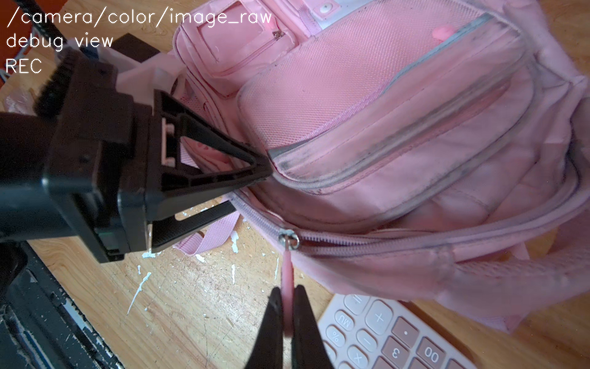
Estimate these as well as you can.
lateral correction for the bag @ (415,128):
right
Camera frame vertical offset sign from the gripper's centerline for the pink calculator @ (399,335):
down
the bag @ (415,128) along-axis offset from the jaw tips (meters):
0.078
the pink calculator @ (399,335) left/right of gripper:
right
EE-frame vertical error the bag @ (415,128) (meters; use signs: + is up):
+0.052
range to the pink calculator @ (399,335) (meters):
0.173
